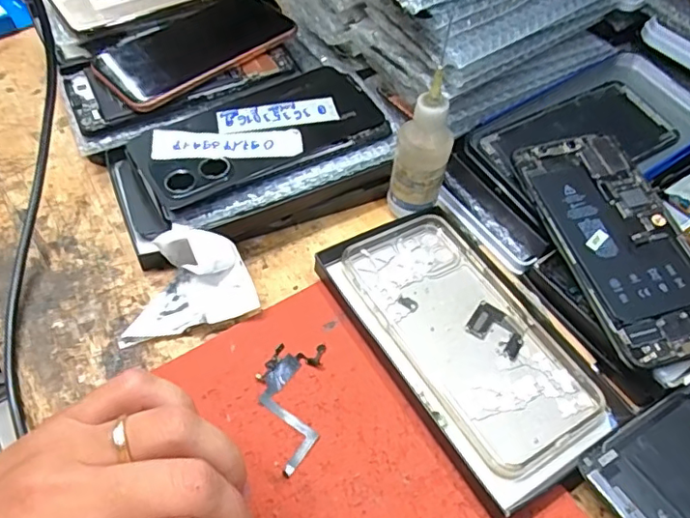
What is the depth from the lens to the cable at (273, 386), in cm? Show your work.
Edges: (299, 352), (288, 478)
Real size across the view ≈ 6.7 cm
Size in the image = sqrt((299 - 288)^2 + (478 - 352)^2) = 126 px
Focal length ≈ 560 px
Depth = focal length * real size / size in the image = 560 * 6.7 / 126 = 29.8 cm
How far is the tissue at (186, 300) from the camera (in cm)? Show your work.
Edges: (117, 341), (260, 301)
Real size across the view ≈ 8.7 cm
Size in the image = sqrt((260 - 117)^2 + (341 - 301)^2) = 148 px
Depth = focal length * real size / size in the image = 560 * 8.7 / 148 = 32.9 cm
